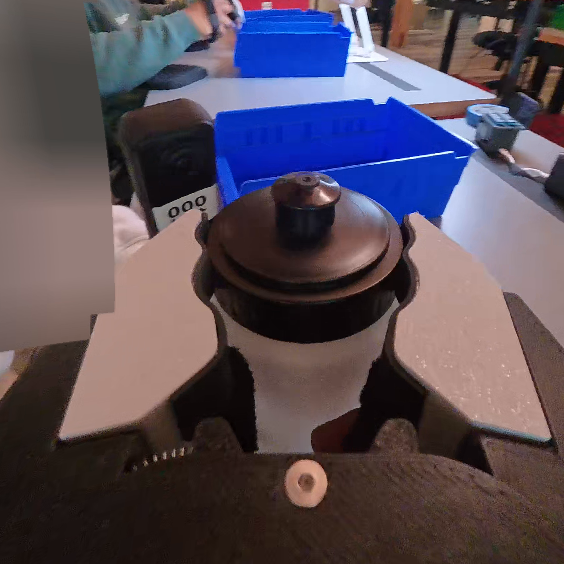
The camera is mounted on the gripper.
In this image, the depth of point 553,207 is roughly 475 mm.
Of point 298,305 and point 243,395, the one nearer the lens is point 298,305.
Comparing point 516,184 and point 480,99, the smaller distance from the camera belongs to point 516,184.
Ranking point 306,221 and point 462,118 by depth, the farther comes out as point 462,118.
